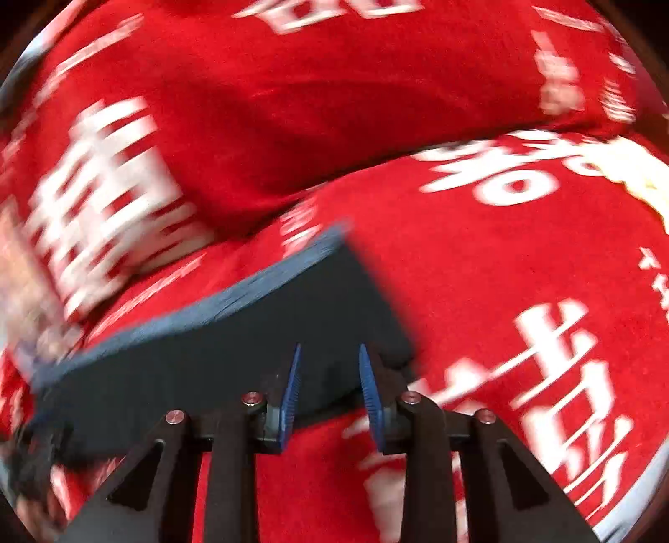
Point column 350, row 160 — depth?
0.334 m

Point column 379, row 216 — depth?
0.255 m

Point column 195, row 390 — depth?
0.185 m

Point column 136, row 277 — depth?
0.383 m

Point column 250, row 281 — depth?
0.243 m

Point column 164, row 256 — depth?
0.371 m

